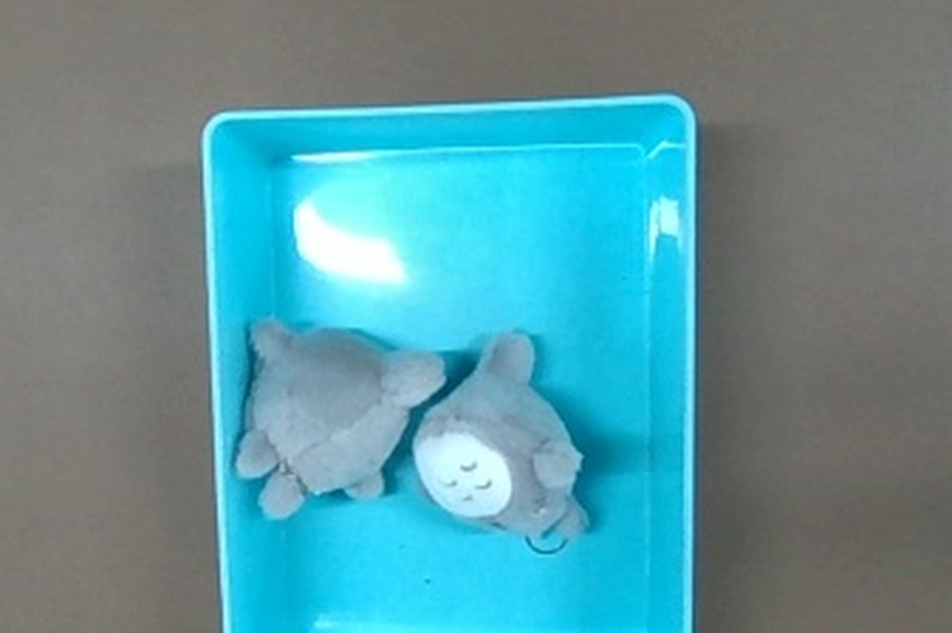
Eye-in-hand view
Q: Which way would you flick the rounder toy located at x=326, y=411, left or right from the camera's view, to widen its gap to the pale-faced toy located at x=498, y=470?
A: left
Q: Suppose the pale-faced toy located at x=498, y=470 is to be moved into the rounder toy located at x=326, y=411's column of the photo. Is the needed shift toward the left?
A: yes
